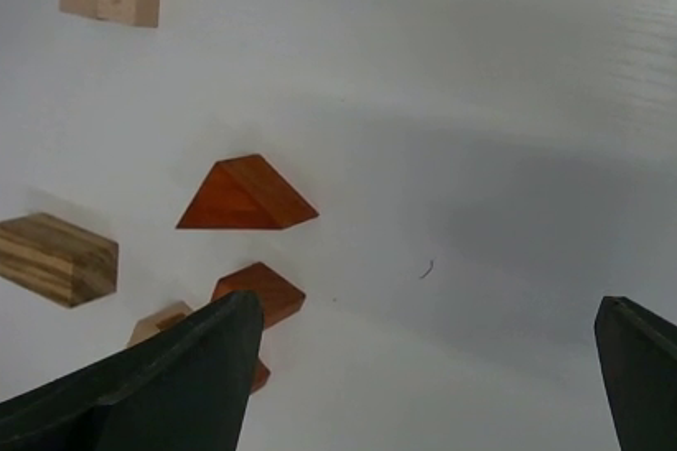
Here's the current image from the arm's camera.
From the camera's view, does putting your hand on the left side of the dark striped wood block at (48,255) and pushing move the dark striped wood block at (48,255) toward the reddish-brown wooden arch block at (246,195)?
yes
After a quarter turn clockwise, is the dark striped wood block at (48,255) below or above the reddish-brown wooden arch block at (246,195)?
above
